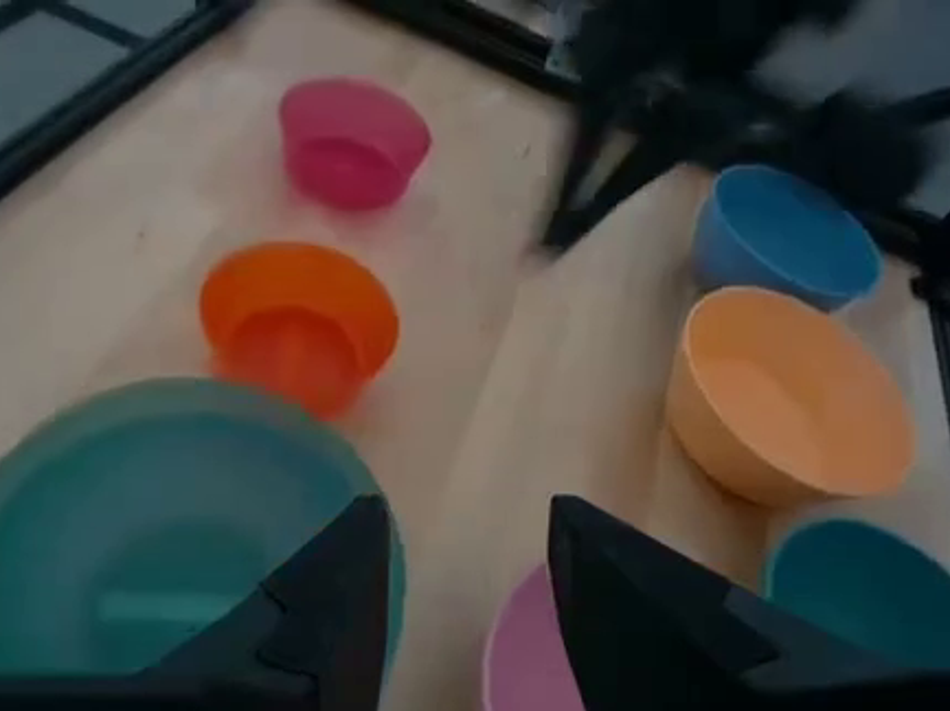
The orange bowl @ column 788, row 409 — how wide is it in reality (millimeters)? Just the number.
173

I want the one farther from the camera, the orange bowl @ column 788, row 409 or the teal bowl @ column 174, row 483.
orange bowl

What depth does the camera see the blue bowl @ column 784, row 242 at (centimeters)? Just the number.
62.1

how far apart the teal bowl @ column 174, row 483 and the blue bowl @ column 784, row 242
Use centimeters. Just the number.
55.6

